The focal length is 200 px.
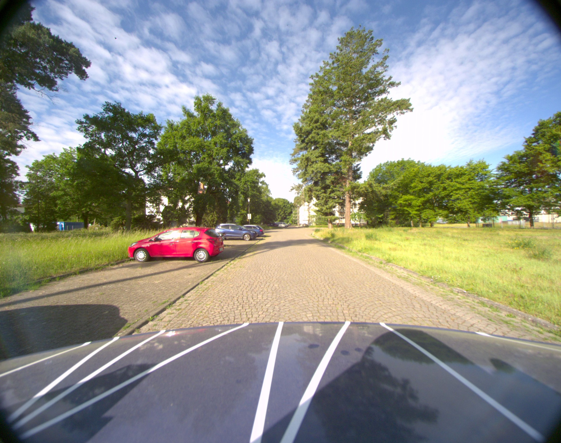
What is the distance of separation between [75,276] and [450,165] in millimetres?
44083

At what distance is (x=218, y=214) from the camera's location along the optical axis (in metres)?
56.4

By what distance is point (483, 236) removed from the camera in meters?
15.4

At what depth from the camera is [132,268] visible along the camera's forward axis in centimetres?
771

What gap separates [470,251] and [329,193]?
19.9m

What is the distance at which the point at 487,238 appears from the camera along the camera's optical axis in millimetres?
13765

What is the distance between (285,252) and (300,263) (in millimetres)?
2774

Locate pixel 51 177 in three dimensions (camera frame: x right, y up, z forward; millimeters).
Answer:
(-42451, 8531, 36351)

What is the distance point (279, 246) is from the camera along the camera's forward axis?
14.2m

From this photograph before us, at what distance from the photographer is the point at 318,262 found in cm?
804

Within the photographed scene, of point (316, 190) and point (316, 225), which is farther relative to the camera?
point (316, 225)

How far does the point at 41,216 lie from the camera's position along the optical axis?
115 feet

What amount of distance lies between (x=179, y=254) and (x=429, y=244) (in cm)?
1394

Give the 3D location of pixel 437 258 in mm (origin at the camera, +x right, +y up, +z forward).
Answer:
(6288, -1413, 7923)

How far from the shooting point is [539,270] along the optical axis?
6090 millimetres

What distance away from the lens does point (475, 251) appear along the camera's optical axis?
32.4 ft

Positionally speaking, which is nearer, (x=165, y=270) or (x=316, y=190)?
(x=165, y=270)

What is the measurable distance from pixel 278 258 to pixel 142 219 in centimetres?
3531

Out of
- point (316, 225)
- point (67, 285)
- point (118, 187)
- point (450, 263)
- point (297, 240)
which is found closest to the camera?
point (67, 285)

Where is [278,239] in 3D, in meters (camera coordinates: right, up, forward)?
(-0.29, -1.59, 19.13)

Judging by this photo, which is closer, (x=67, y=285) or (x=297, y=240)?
(x=67, y=285)

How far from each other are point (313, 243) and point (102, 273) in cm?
1225

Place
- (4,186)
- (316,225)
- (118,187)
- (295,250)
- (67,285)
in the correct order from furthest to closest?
1. (316,225)
2. (4,186)
3. (118,187)
4. (295,250)
5. (67,285)
